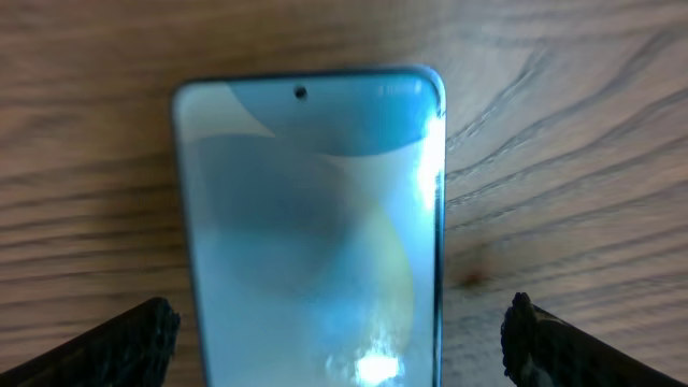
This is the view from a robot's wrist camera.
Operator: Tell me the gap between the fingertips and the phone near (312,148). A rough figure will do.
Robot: Around 5 centimeters
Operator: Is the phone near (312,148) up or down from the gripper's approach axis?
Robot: Up
